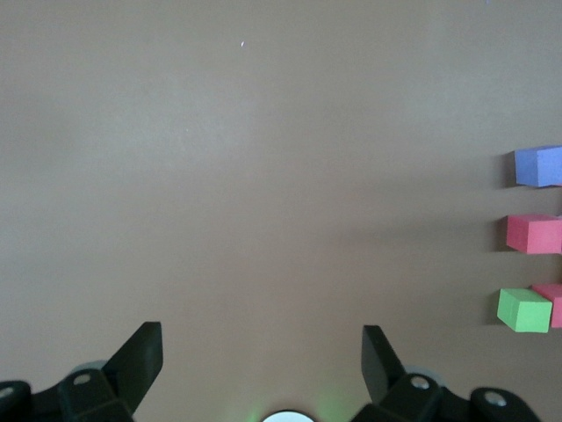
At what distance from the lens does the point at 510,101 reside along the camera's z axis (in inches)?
23.72

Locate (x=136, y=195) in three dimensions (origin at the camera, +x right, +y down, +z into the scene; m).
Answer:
(-0.283, -0.037, 0.652)

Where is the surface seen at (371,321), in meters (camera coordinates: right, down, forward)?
(0.177, 0.216, 0.688)

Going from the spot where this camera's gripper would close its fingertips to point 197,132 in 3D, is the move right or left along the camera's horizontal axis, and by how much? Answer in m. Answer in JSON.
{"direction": "left", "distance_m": 0.149}

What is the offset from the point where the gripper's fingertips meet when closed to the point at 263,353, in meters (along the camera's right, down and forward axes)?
(-0.031, 0.228, 0.544)

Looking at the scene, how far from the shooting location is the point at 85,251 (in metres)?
0.676

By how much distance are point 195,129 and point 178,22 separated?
185 millimetres

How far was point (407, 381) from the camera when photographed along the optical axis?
0.107 meters

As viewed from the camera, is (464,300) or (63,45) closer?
(63,45)

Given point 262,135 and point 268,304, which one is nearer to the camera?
point 262,135

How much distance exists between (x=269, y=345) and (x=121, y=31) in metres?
0.657

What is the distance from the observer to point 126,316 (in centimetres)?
70.0

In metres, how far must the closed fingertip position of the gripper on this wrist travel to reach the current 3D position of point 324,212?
0.496

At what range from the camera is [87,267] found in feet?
2.239

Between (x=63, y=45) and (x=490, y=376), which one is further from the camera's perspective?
(x=490, y=376)

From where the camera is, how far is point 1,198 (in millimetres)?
659

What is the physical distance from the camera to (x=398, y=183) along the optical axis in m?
0.634

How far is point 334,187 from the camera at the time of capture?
638 mm

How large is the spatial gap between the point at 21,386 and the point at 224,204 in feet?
1.826

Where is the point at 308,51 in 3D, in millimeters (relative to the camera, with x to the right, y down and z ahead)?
(44, -287, 595)

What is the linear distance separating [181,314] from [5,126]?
1.600 ft

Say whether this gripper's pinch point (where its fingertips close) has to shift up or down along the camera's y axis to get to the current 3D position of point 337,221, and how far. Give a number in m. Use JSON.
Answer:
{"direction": "up", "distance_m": 0.050}

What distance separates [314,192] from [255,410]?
491 mm

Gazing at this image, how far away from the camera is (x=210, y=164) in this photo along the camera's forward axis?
0.637 m

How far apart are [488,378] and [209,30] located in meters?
0.876
